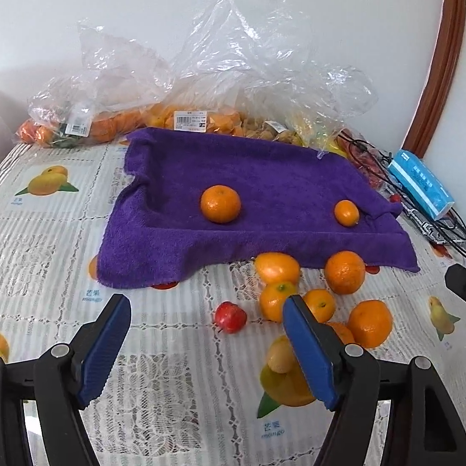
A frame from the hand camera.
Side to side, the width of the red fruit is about twenty-five millimetres.
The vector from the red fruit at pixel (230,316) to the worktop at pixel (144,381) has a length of seventy-eight millimetres.
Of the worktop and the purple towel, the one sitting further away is the purple towel.
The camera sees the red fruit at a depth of one hundred eighty-one millimetres.
